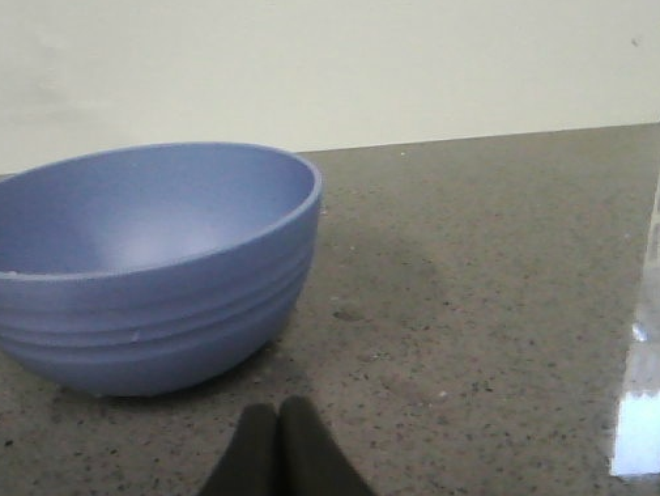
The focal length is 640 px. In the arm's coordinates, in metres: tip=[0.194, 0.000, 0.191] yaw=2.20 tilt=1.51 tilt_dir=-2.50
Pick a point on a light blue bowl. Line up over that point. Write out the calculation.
Light blue bowl: pixel (139, 268)
Spot straight below the gripper: below the image
Offset right in the image ≈ -0.041 m
Offset up in the image ≈ 0.078 m
Image right, in the arm's axes = (cos(yaw), sin(yaw)) = (cos(2.20), sin(2.20)) = (-0.589, 0.808)
Image up, in the arm's axes = (-sin(yaw), cos(yaw)) = (-0.808, -0.589)
Move = offset right × image right + offset up × image up = -0.041 × (-0.589, 0.808) + 0.078 × (-0.808, -0.589) = (-0.039, -0.079) m
Target = tip + move = (0.194, 0.000) + (-0.039, -0.079) = (0.155, -0.079) m
Length of the move = √((-0.039)² + (-0.079)²) = 0.088 m
Lined up before moving (within 0.02 m)? 0.088 ≥ 0.02, so no
